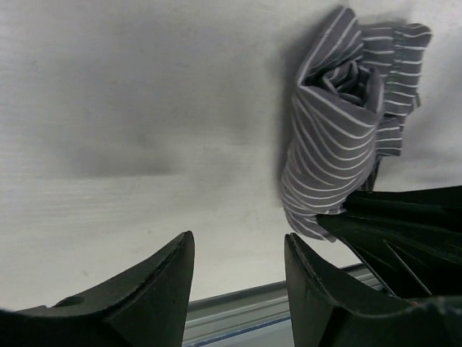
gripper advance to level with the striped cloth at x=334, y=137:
3.1 cm
